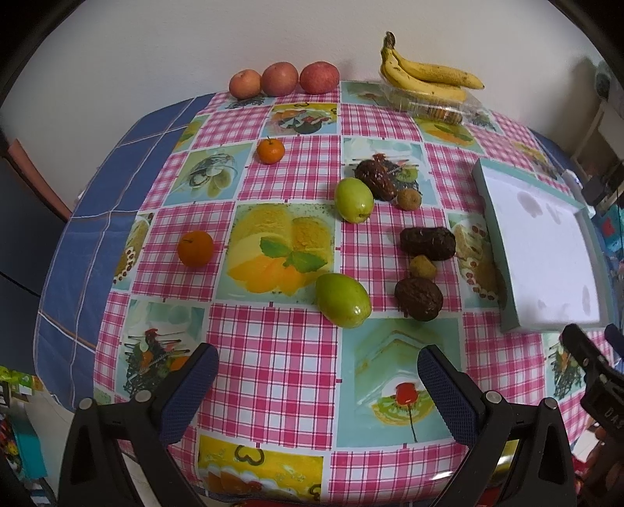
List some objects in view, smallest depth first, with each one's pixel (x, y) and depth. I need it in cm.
1. green fruit: [342, 299]; 17.9 cm
2. small brown fruit: [420, 298]; 18.2 cm
3. small brown fruit: [436, 243]; 19.5 cm
4. small brown fruit: [420, 266]; 20.0 cm
5. orange fruit: [195, 249]; 20.9 cm
6. green fruit: [354, 201]; 21.5 cm
7. small brown fruit: [409, 199]; 22.8 cm
8. small brown fruit: [372, 173]; 23.7 cm
9. orange fruit: [269, 151]; 26.5 cm
10. clear plastic container: [418, 105]; 29.7 cm
11. red apple: [318, 77]; 32.9 cm
12. red apple: [279, 79]; 33.4 cm
13. red apple: [245, 84]; 34.7 cm

